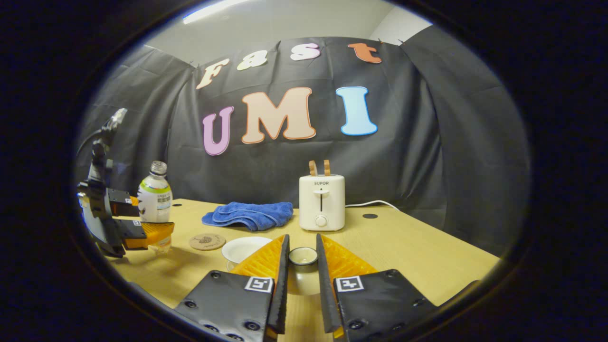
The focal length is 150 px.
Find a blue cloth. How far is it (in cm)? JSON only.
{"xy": [260, 216], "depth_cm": 44.2}
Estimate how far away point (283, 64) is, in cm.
75.3
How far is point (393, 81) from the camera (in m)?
0.621
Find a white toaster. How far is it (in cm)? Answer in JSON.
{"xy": [321, 188], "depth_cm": 41.7}
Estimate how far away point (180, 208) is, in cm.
58.2
